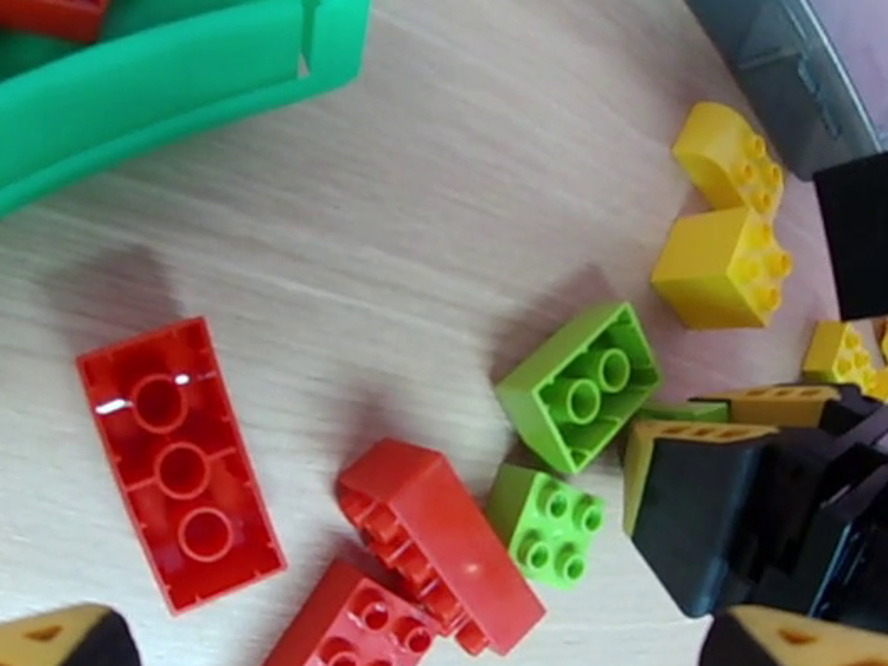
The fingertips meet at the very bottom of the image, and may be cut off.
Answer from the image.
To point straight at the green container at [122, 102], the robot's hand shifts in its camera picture up.
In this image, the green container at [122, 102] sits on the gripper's left.
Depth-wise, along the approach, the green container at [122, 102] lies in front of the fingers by eight centimetres.
